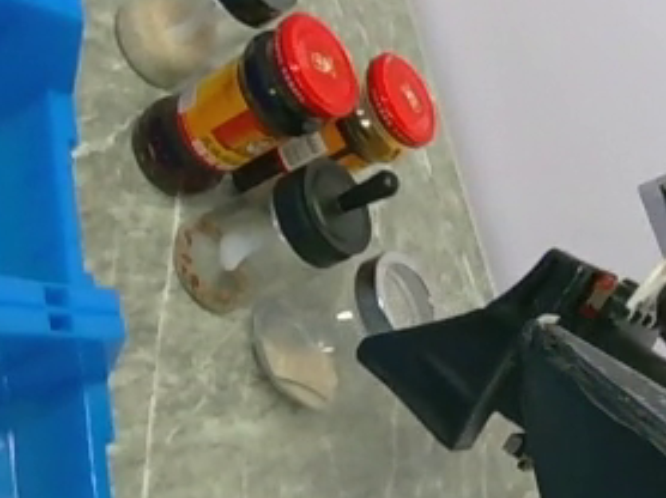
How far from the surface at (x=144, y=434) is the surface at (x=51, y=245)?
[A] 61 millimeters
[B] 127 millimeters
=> [B]
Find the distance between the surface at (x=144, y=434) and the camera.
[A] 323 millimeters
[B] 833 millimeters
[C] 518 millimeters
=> [C]
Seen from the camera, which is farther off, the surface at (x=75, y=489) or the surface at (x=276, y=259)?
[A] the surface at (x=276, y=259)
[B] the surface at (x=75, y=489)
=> [A]
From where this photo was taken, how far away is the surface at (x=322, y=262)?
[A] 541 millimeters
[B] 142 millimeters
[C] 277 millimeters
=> [A]
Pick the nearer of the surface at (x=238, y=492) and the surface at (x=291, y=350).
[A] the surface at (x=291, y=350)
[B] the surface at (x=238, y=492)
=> [B]
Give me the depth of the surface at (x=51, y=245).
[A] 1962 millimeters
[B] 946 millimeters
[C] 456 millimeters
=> [C]
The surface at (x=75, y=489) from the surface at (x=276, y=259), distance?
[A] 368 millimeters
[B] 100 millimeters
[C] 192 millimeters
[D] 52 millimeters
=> [C]
